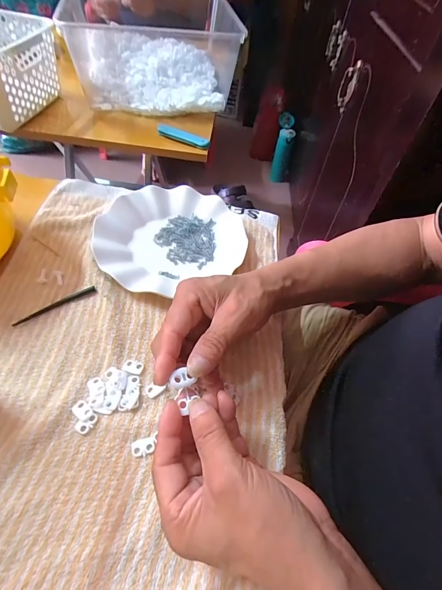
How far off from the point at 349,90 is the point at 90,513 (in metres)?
0.782

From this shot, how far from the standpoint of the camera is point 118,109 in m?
0.596

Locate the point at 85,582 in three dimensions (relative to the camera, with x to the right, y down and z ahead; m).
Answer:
(-0.092, 0.196, 0.216)

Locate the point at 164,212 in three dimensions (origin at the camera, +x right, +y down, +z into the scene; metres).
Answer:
(-0.077, -0.113, 0.436)

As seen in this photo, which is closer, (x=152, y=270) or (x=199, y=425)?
(x=199, y=425)

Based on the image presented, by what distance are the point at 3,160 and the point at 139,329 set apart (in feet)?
0.751

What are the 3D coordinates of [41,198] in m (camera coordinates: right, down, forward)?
(-0.379, -0.204, 0.667)

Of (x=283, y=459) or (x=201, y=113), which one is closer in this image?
(x=283, y=459)

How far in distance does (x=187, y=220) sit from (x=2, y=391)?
0.922 ft

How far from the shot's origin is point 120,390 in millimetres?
289

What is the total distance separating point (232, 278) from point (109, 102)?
20.62 inches

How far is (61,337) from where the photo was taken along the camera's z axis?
0.319 metres

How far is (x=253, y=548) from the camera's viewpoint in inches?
6.72

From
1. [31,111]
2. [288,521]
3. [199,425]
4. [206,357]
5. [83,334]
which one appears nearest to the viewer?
[288,521]

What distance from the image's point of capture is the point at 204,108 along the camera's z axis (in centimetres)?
61.2

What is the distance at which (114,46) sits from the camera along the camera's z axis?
66.6 cm

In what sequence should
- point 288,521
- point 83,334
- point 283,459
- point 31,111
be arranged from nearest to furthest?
point 288,521 → point 283,459 → point 83,334 → point 31,111

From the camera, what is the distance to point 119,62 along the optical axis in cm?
66.9

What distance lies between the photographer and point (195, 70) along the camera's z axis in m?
0.670

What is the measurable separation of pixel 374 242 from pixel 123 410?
12.24 inches

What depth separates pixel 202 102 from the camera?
60.7cm

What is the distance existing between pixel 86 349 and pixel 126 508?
0.146 metres

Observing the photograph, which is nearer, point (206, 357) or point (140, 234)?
point (206, 357)
